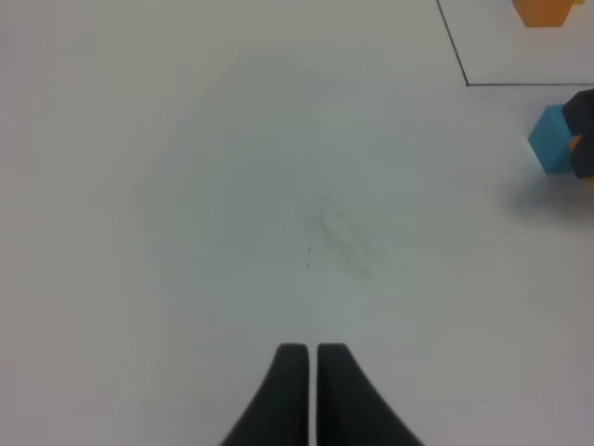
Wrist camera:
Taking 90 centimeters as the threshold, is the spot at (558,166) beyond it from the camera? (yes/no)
No
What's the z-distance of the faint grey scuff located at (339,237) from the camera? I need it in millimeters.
406 millimeters
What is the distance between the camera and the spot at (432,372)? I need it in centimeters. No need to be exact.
35 centimeters
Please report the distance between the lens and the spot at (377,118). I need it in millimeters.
484 millimeters
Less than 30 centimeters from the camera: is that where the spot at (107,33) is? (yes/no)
No
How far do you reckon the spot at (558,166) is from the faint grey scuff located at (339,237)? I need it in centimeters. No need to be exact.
19 centimeters
